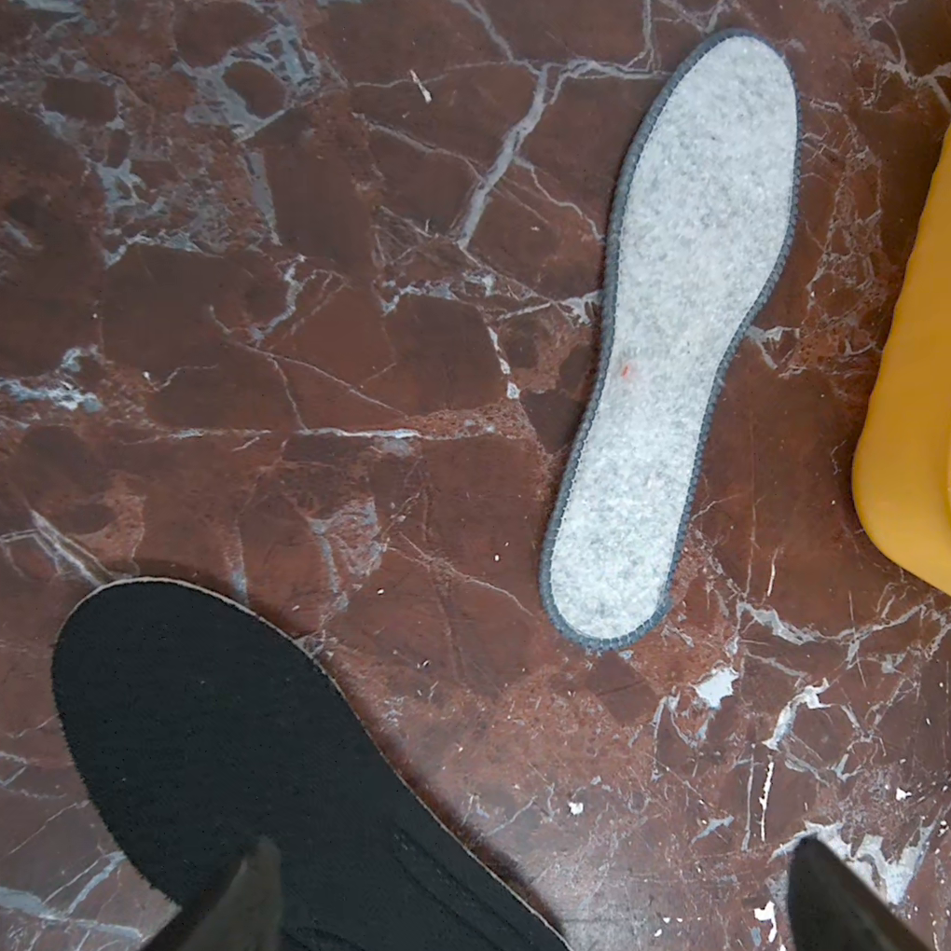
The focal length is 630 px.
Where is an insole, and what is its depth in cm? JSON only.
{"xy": [706, 187], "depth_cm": 27.0}
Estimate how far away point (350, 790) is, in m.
0.223
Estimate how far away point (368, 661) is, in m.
0.232
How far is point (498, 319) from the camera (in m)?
0.248
